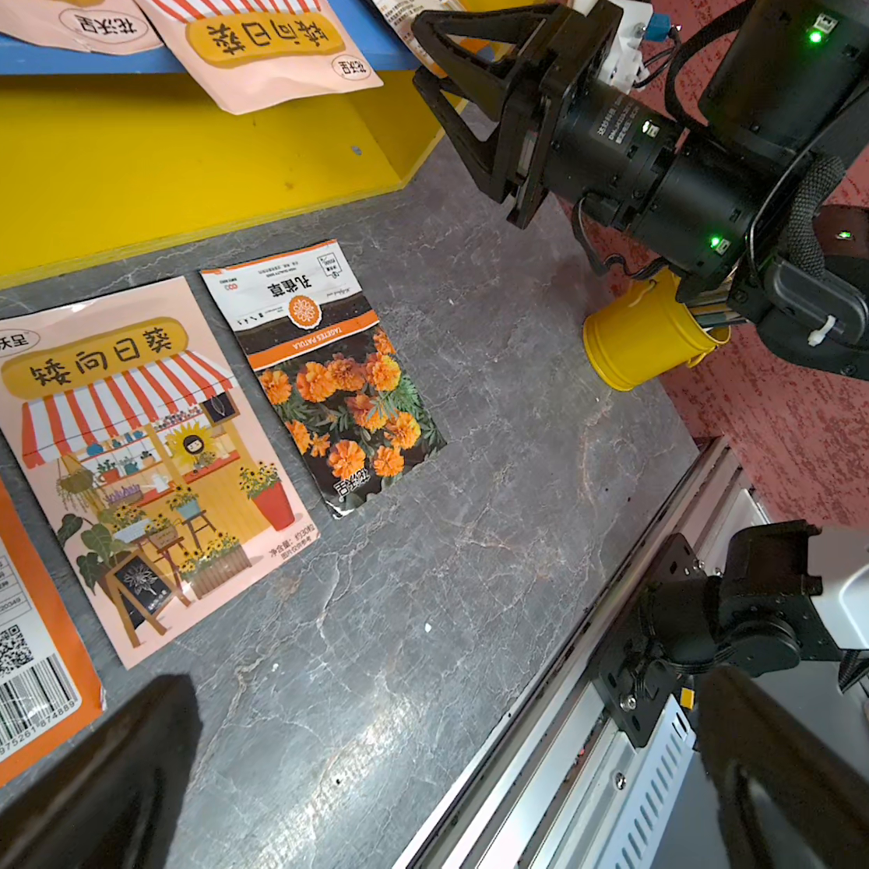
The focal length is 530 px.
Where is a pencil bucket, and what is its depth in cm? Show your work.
Pixel: (644, 341)
Edges: (597, 373), (686, 308)
Size in the image = √((686 - 597)² + (373 - 308)²) = 110 px
Actual size ≈ 11.1 cm
Distance = focal length × actual size / size in the image = 530 × 11.1 / 110 = 53.5 cm
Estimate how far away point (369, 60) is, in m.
0.297
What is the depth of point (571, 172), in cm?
27.7
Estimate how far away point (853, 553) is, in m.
0.342
